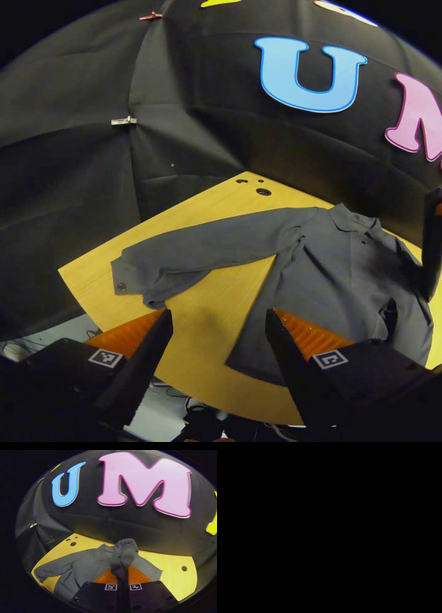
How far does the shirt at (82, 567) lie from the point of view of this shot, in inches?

13.0 inches or so.

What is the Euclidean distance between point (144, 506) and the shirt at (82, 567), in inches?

That's roughly 17.1 inches.

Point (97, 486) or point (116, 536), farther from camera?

Point (116, 536), by depth.

